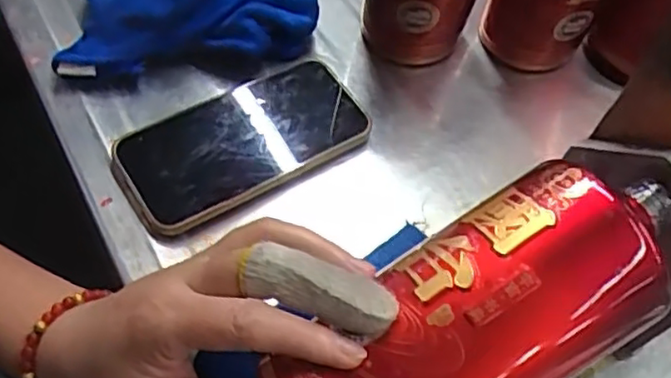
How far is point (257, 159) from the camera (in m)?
0.416
